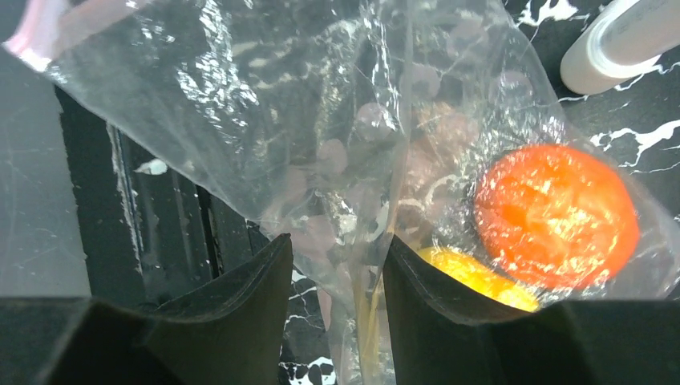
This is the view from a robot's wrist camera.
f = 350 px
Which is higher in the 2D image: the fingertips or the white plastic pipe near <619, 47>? In the 2D image, the white plastic pipe near <619, 47> appears higher than the fingertips.
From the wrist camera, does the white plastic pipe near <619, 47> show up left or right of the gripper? Confirmed: right.
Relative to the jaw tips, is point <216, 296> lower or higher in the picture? Point <216, 296> is lower in the picture.
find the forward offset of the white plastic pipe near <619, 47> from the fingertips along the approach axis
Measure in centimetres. About 7.3 centimetres along the axis.
